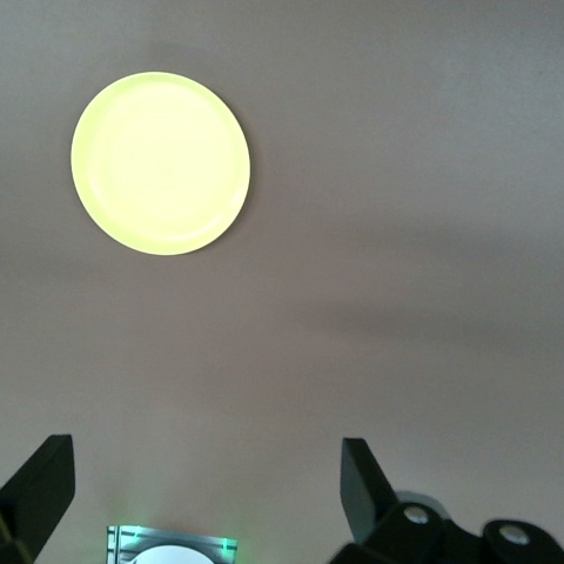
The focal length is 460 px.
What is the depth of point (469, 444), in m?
0.60
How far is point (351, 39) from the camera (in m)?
0.44
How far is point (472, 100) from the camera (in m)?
0.45
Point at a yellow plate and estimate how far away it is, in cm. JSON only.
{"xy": [160, 155], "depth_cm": 48.0}
